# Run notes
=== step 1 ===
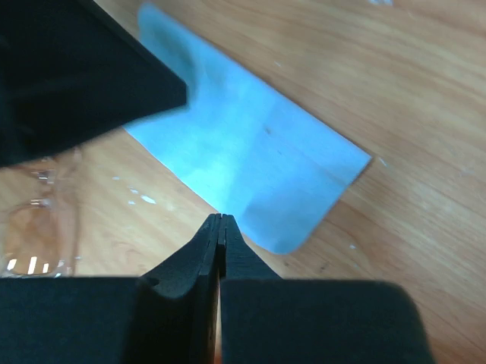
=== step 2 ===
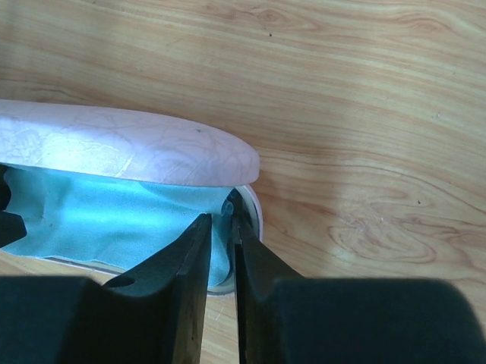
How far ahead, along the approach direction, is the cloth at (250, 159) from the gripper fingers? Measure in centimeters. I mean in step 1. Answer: About 3.1 cm, forward only.
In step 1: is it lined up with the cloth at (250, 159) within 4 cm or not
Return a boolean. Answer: true
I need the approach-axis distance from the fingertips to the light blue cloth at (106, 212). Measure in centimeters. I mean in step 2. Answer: Roughly 1.2 cm ahead of the tips.
